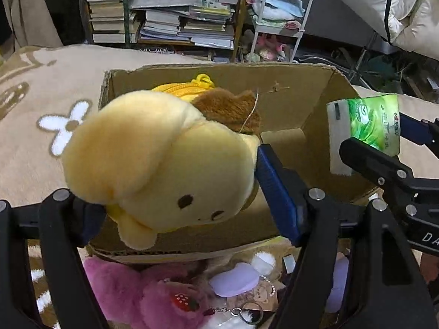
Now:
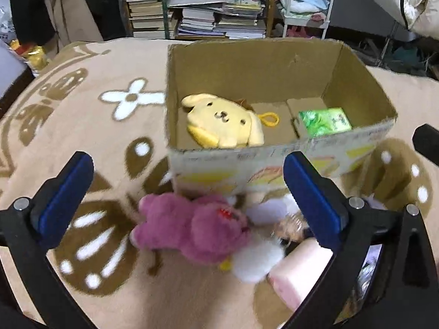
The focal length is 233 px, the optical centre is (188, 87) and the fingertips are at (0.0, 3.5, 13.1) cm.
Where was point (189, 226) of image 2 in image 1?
[139, 305]
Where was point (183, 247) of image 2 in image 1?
[134, 324]
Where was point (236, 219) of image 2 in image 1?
[195, 308]
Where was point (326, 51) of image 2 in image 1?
[312, 79]
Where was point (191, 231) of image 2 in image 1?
[141, 312]
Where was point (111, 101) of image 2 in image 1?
[49, 129]
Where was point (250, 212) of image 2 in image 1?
[215, 282]
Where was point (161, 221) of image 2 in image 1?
[105, 298]
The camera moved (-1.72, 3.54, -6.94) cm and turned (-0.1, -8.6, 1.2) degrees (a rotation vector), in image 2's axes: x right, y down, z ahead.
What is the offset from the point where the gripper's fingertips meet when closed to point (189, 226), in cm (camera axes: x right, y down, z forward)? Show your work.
Match in image 1: (139, 305)
Lens distortion: too large to triangulate
Estimated depth: about 18.2 cm
Right of the camera: about 0.1 cm
Down from the camera: about 12.5 cm
Offset = (right, down, depth) - fingertips = (0.1, 12.5, 18.2) - (0.0, 3.5, 13.1) = (0.1, 9.0, 5.1) cm
Would the fingertips close on that exact spot? no
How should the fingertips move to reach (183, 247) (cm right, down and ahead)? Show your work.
Match in image 1: (134, 324)
Lens distortion: too large to triangulate
Estimated depth: about 17.6 cm
Right of the camera: about -0.5 cm
Down from the camera: about 14.6 cm
Offset = (right, down, depth) - fingertips = (-0.5, 14.6, 17.6) - (0.0, 3.5, 13.1) = (-0.5, 11.1, 4.5) cm
Would the fingertips close on that exact spot? no
